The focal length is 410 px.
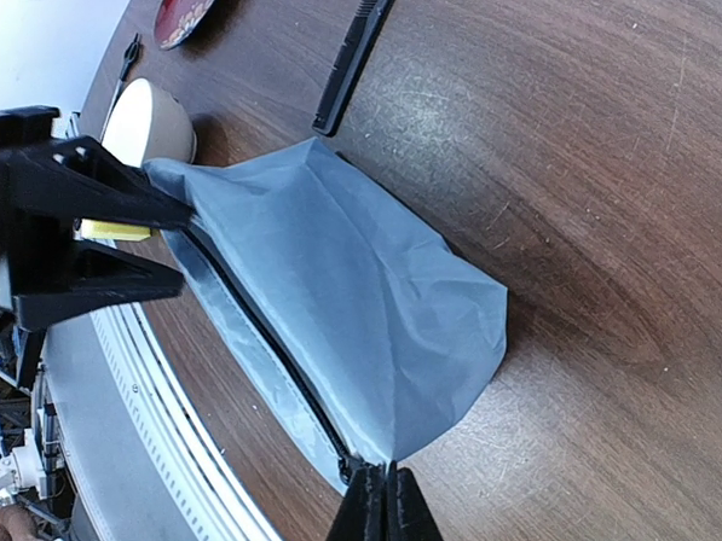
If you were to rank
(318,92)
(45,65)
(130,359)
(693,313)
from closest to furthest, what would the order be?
(693,313)
(318,92)
(130,359)
(45,65)

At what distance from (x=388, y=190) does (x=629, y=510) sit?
211mm

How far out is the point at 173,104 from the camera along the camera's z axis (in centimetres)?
29.8

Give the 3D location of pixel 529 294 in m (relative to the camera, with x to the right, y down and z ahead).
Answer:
(0.078, 0.011, 0.180)

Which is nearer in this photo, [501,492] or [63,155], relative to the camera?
[63,155]

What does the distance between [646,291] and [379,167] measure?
155 millimetres

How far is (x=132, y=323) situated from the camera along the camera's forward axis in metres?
0.41

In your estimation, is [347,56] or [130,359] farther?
[130,359]

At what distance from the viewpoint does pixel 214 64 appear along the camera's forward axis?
33.7cm

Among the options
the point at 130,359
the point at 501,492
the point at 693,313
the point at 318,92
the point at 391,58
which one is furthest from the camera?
the point at 130,359

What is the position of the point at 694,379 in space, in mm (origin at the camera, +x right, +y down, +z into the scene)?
(144, 48, 132)

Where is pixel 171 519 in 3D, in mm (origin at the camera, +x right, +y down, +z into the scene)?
(-216, 280, 370)

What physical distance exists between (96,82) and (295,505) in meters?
0.73

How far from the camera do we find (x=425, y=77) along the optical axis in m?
0.21

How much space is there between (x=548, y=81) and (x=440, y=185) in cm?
7.8

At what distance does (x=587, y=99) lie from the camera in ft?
0.53

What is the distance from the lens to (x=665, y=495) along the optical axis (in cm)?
13.3

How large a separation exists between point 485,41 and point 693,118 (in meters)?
0.12

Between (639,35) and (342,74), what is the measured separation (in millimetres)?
179

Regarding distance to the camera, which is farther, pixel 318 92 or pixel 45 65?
pixel 45 65

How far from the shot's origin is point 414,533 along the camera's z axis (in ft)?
0.21

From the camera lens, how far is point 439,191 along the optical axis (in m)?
0.21

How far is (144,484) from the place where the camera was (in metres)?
0.40
